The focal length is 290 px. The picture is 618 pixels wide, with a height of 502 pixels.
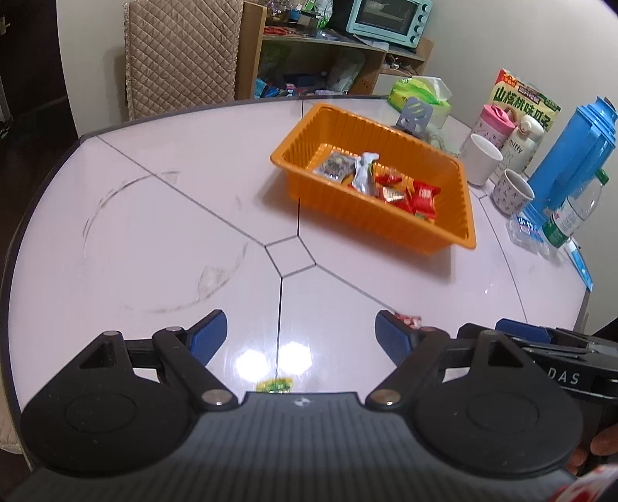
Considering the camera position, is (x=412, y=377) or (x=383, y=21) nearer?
(x=412, y=377)

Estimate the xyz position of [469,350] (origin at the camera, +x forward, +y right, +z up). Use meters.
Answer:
(0.082, 0.057, -0.036)

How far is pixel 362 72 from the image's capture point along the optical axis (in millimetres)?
1172

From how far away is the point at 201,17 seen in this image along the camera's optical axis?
29.35 inches

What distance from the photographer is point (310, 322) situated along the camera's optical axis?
0.956 feet

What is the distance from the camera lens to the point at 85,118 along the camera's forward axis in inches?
38.33

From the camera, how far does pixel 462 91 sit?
109.3 centimetres

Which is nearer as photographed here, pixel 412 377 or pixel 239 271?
pixel 412 377

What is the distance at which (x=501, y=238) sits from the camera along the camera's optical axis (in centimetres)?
45.0

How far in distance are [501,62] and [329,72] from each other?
2.892 ft

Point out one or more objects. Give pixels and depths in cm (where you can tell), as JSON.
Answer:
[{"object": "orange tray", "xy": [448, 239], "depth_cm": 31.3}, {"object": "blue thermos", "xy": [572, 155]}, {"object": "small green-yellow snack", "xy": [275, 385], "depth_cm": 23.3}]

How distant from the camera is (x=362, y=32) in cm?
99.1

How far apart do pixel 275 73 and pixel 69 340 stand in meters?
1.389

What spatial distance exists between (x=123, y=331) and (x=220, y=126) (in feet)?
1.248

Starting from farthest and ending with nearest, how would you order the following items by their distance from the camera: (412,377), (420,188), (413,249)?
(420,188) → (413,249) → (412,377)

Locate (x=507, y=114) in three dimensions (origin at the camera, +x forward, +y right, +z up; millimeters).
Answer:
(557, 539, 342)

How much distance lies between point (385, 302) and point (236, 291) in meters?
0.171

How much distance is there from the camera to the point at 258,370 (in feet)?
0.824
